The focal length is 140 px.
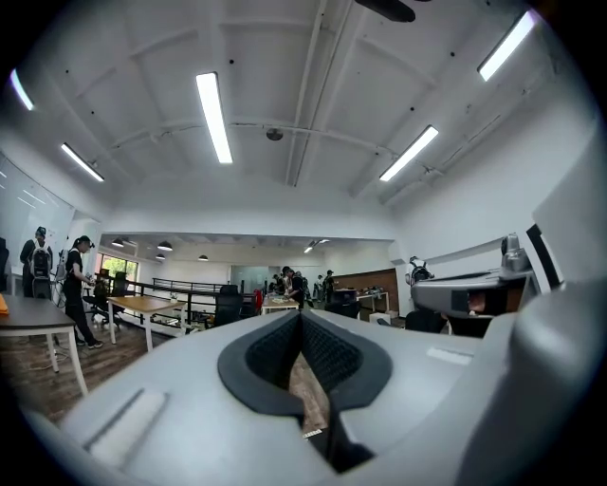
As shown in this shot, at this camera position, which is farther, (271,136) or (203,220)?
(203,220)

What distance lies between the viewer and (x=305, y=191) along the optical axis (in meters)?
3.45

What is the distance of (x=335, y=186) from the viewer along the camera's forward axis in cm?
363.1

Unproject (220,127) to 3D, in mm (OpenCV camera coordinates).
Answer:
(-906, -1291, 1263)

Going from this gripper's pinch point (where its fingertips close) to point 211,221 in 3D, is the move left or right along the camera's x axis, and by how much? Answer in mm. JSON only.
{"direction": "left", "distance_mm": 1909}

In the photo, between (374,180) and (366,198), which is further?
(366,198)

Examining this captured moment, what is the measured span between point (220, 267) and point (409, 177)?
6387 mm

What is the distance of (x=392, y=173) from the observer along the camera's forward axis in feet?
6.94

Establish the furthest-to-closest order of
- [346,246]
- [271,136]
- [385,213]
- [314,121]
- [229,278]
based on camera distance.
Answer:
[346,246]
[229,278]
[385,213]
[314,121]
[271,136]

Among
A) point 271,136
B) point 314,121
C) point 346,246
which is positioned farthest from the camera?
point 346,246

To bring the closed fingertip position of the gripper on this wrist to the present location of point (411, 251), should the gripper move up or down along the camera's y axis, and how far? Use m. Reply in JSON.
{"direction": "down", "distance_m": 0.232}

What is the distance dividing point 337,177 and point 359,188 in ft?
2.13

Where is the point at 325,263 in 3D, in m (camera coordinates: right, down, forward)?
(1.030, 0.923, 5.541)

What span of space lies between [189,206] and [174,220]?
0.47m

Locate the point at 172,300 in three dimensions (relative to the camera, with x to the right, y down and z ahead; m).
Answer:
(-2.271, 1.078, 1.932)

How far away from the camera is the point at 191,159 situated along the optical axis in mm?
2552

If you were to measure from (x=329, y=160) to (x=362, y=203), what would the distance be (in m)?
1.59

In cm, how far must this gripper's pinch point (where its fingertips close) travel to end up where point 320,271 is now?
552.2

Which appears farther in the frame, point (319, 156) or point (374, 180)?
point (374, 180)

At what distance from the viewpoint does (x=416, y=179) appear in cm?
265.5

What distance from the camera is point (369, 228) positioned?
349.4 cm

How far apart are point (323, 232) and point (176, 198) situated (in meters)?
3.60

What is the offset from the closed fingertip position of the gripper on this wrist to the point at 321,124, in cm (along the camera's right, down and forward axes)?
(32.9, -187.2, 177.3)

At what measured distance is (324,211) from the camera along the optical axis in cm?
339.2

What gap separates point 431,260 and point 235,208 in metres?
4.67

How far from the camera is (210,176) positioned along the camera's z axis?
9.894ft

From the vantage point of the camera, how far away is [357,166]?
9.492 feet
